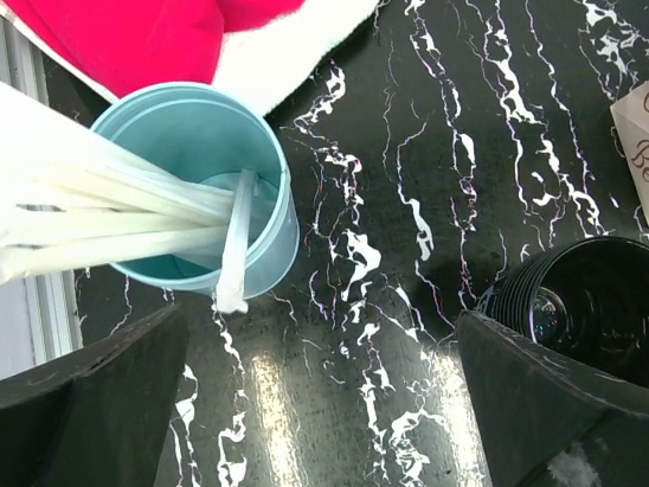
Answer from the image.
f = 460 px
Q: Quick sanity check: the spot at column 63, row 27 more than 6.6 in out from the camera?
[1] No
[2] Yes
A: [2]
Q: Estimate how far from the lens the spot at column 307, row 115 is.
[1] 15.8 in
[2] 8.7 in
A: [1]
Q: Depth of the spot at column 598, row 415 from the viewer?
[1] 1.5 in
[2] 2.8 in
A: [2]
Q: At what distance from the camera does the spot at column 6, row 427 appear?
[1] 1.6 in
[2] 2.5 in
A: [2]
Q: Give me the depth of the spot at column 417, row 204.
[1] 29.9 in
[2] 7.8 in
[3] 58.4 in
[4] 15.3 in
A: [4]
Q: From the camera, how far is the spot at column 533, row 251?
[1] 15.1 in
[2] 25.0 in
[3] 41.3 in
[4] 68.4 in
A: [1]
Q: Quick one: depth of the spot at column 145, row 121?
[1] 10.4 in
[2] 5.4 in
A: [1]
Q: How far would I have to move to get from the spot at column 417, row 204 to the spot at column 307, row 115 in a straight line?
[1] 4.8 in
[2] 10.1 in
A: [1]
